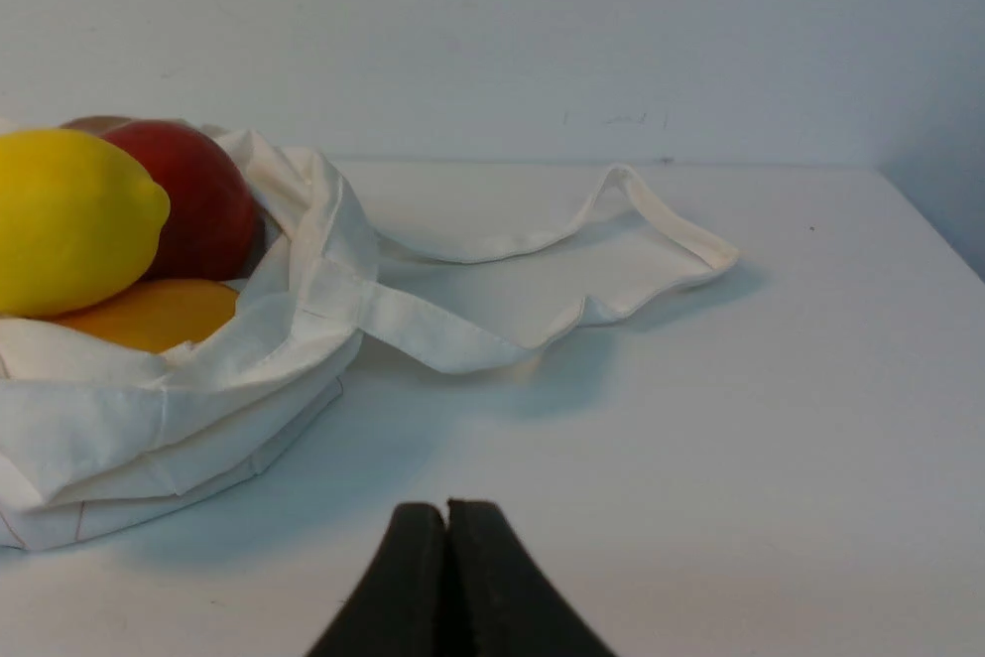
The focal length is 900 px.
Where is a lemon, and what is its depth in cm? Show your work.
Location: (39, 208)
Edges: (16, 132), (60, 311)
Apparent size = sqrt((60 - 16)^2 + (311 - 132)^2) = 184 px
Real size: about 5.9 cm
Distance from the camera = focal length * real size / apparent size = 900 * 5.9 / 184 = 28.9 cm
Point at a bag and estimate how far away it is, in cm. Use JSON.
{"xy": [96, 432], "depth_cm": 22.7}
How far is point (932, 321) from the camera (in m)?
0.456
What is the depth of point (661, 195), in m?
0.548
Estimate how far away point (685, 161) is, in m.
0.590
